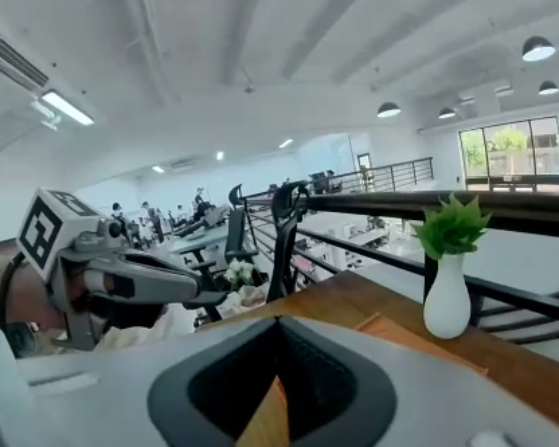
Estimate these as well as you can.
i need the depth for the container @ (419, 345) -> About 29.2cm
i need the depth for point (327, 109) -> About 464.5cm
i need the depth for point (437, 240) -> About 32.3cm
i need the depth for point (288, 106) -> About 439.5cm
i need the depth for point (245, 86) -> About 399.0cm
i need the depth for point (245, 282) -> About 131.5cm
